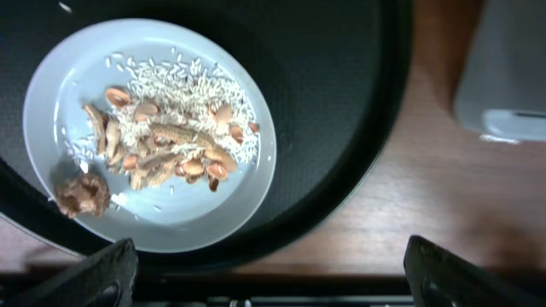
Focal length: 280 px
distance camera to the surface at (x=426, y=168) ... 25.5 centimetres
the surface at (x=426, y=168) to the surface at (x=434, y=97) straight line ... 6.5 centimetres
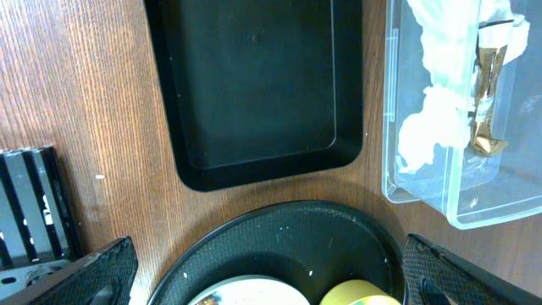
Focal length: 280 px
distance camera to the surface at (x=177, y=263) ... 30.2 centimetres
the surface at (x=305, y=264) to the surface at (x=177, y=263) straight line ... 15.9 centimetres
